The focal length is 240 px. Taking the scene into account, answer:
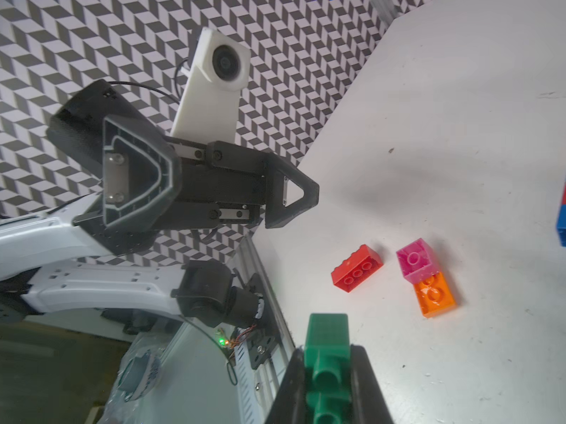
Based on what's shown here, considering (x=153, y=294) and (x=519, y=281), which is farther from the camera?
(x=153, y=294)

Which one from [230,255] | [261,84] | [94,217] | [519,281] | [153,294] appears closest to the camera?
[519,281]

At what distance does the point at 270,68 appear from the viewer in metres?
0.61

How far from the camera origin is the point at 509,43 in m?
0.28

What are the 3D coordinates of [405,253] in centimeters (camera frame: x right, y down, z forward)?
(13.0, 4.1, 23.4)

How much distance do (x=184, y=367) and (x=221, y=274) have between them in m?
0.30

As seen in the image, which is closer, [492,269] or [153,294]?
[492,269]

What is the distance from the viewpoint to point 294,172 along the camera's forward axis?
0.18 m

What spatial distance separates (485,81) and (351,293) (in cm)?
30.7

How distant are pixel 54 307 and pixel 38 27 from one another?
441mm

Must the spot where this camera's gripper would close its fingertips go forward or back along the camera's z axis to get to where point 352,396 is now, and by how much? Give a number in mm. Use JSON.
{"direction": "back", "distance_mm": 31}

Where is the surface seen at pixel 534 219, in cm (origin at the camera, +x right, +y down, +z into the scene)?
(21.3, 0.5, 17.5)

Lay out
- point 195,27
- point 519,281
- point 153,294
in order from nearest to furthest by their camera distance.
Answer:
point 519,281 → point 153,294 → point 195,27

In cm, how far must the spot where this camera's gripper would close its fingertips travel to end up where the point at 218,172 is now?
15.0

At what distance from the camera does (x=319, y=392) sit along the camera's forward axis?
0.06 metres

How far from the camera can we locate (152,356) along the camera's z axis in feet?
2.20

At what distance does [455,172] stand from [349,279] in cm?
17.3

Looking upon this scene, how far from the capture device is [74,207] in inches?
12.47

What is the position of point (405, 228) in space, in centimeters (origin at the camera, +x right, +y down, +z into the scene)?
(15.0, 1.9, 27.0)

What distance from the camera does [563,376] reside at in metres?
0.13

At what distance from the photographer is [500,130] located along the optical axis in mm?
235

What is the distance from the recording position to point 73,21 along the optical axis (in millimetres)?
484

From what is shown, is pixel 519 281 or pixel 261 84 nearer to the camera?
pixel 519 281

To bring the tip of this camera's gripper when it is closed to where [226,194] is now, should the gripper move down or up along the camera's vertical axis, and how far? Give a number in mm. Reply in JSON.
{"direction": "up", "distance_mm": 67}

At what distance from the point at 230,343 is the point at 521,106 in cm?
52.5

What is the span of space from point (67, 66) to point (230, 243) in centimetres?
46.2

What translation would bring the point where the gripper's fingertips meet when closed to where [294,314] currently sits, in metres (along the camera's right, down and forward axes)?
(0.001, 0.091, 0.261)
